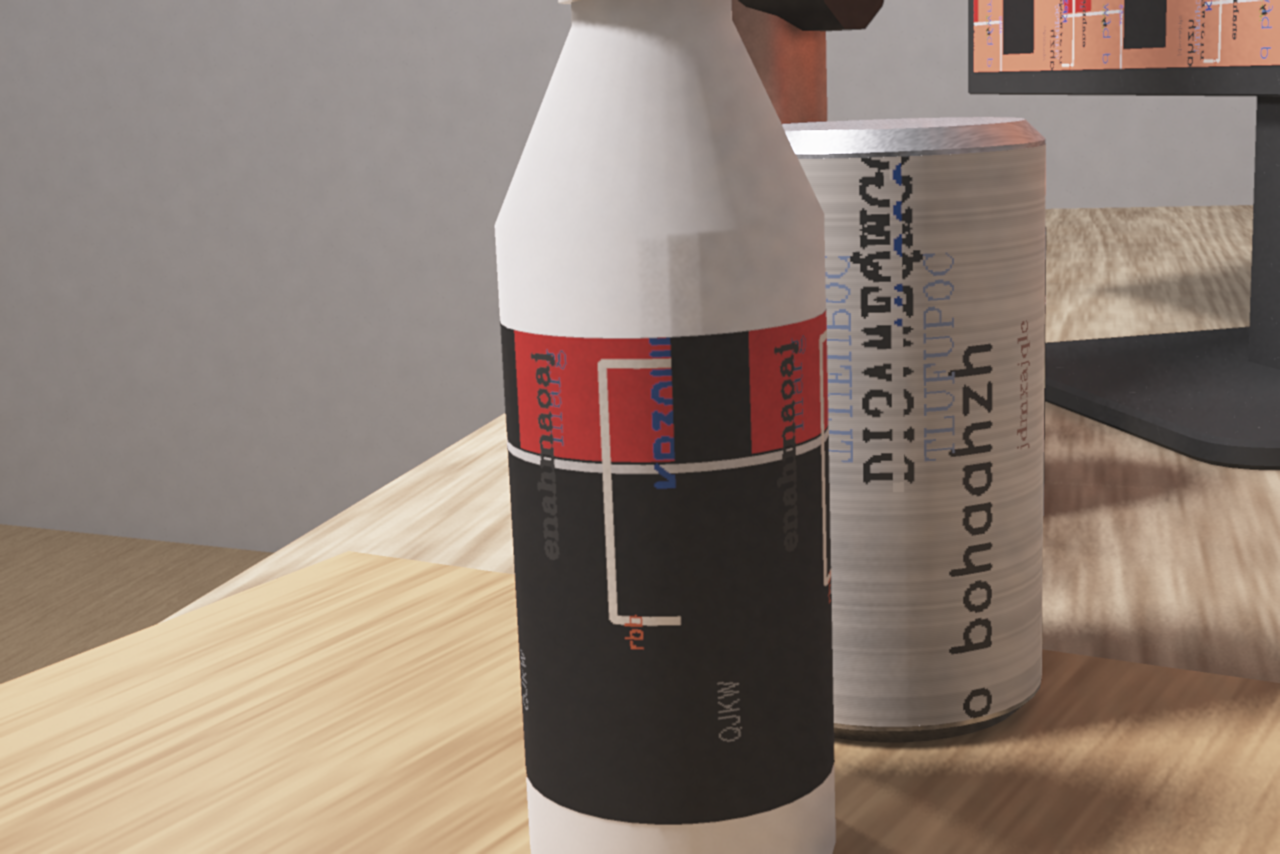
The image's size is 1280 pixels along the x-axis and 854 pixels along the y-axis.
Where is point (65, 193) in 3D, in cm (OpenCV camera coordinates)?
(-127.2, -51.7, 379.7)

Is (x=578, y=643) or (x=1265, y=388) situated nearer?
(x=578, y=643)

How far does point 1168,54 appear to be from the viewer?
722mm

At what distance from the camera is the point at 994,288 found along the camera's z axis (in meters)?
0.328

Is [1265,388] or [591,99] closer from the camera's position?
[591,99]

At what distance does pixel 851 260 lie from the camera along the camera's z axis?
324 millimetres

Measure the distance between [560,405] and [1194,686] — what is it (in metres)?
0.176

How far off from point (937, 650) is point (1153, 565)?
147 millimetres

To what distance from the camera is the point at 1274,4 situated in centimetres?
64.6

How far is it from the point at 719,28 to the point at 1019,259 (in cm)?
9.2

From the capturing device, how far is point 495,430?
674 millimetres

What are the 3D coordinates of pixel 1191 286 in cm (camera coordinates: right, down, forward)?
(32.3, -8.2, 100.4)

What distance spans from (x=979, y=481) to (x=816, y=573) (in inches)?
2.55

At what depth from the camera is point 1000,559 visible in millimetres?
340

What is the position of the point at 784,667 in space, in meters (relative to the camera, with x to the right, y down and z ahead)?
(0.023, 0.039, 0.278)

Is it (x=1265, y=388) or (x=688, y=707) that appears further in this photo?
(x=1265, y=388)

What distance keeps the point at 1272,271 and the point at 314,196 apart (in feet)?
9.848

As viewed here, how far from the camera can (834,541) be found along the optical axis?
1.103 ft

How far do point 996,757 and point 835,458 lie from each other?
0.067m

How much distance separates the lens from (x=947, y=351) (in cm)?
32.7

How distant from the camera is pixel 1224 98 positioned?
271.1 cm
